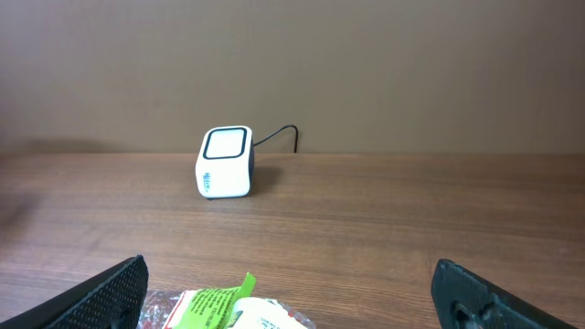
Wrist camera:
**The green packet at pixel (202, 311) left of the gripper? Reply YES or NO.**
YES.

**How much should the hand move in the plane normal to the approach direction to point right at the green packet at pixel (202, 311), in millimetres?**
The gripper should go 77 mm left and 155 mm down.

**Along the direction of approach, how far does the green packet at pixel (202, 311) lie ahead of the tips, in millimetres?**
110 mm in the pointing direction.

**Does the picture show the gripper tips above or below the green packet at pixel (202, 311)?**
In the picture, the gripper tips are above the green packet at pixel (202, 311).

